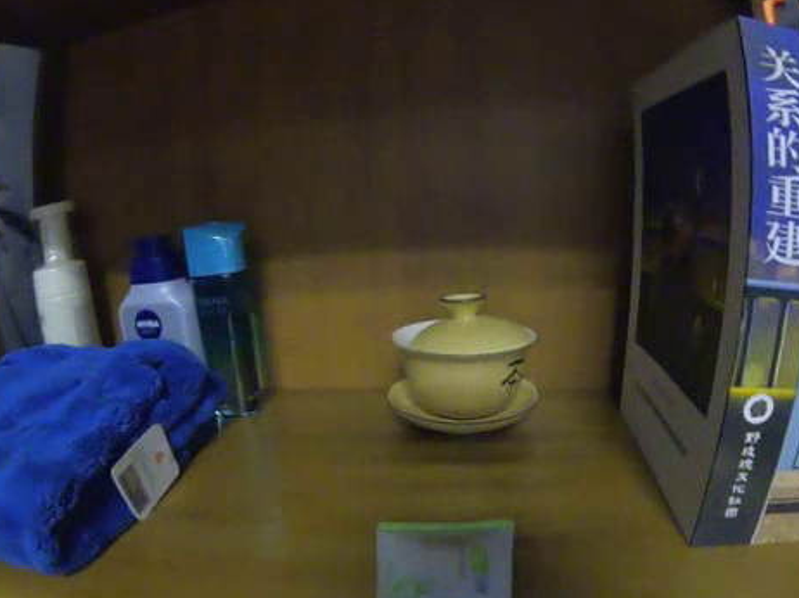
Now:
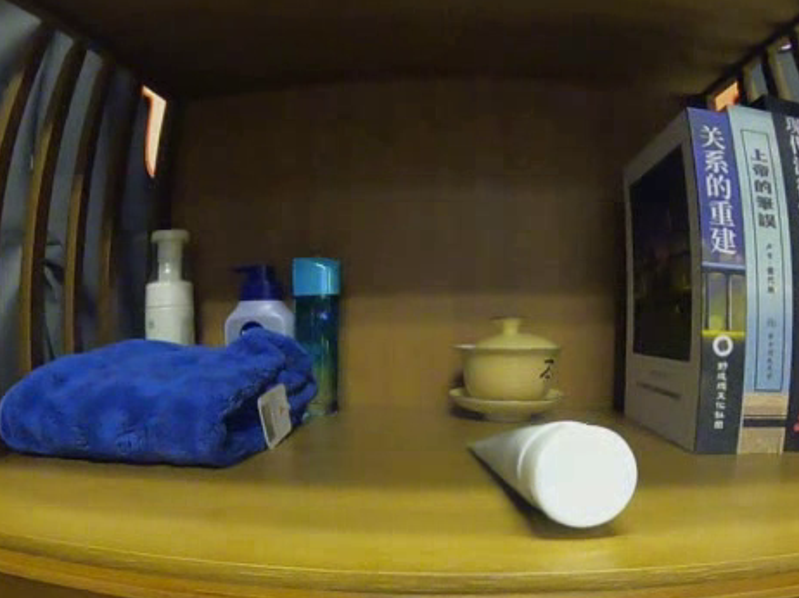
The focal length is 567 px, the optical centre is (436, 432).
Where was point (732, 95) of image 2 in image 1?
[791, 4]
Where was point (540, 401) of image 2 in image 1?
[500, 415]
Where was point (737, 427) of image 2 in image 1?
[757, 515]
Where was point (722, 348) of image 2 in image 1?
[756, 412]
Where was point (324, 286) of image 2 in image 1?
[224, 263]
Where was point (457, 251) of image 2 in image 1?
[405, 196]
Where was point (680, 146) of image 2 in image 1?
[726, 73]
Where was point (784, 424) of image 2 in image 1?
out of view
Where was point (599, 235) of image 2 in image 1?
[600, 172]
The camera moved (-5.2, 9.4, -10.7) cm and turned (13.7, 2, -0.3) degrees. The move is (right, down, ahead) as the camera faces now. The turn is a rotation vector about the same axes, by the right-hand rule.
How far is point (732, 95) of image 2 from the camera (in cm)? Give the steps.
Same point in image 1: (791, 4)
Lens distortion: too large to triangulate
Depth ≈ 37.9 cm
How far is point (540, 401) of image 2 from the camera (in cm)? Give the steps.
Same point in image 1: (500, 415)
Lens distortion: small
Without the rotation = (500, 415) rotated by (-13.7, -2, 0.3) degrees = (481, 552)
Parallax in y = 552 − 401 = 151 px
Pixels from centre = 552 − 432 = 120 px
Depth = (focal length × move down − pixels from centre × move ahead) ÷ parallax = (567 × 9.4 − 120 × (-10.7)) ÷ 151 = (5329.8 − (-1284)) ÷ 151 = 6613.8 ÷ 151 = 43.8 cm
